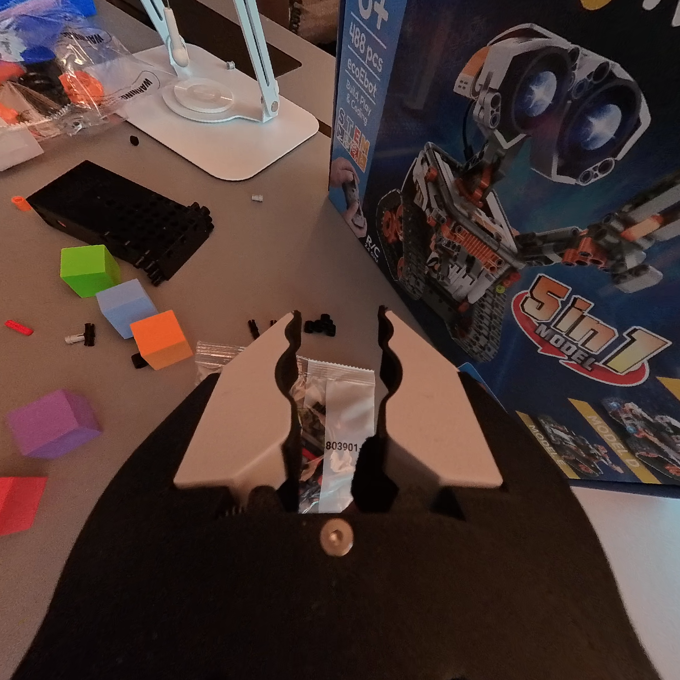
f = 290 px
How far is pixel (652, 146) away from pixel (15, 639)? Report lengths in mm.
325 mm.
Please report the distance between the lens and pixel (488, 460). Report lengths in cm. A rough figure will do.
7 cm.
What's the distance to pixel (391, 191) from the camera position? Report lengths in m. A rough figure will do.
0.21 m.
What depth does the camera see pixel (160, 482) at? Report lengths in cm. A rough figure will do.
6 cm.
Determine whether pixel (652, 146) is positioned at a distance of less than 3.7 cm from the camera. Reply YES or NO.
NO.
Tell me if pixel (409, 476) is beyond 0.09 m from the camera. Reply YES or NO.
NO.
